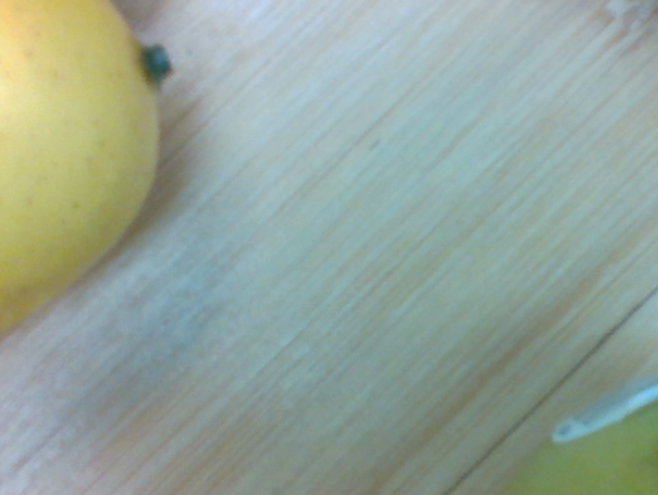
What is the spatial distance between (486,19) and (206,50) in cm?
4.3

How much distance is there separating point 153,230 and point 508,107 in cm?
5.8

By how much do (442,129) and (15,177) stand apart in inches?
2.73

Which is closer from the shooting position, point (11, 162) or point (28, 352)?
point (11, 162)

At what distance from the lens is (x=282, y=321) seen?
172 millimetres

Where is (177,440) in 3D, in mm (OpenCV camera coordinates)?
(-23, 29, 171)

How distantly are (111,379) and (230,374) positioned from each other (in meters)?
0.018

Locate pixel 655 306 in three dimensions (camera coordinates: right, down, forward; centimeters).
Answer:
(5.1, 0.9, 17.3)

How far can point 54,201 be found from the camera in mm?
132

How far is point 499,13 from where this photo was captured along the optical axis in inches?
6.83

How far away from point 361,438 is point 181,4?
7.1 cm

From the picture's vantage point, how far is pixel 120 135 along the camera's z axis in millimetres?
137

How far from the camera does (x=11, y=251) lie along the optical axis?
13.2cm

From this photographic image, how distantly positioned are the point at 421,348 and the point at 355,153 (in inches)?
1.26

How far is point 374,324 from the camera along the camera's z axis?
0.172 metres

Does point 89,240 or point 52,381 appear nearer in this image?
point 89,240

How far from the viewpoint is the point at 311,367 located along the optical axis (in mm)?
172

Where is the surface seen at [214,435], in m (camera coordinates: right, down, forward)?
(-0.017, 0.028, 0.171)

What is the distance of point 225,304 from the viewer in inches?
6.76

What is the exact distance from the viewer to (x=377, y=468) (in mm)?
171

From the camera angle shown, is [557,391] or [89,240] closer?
[89,240]
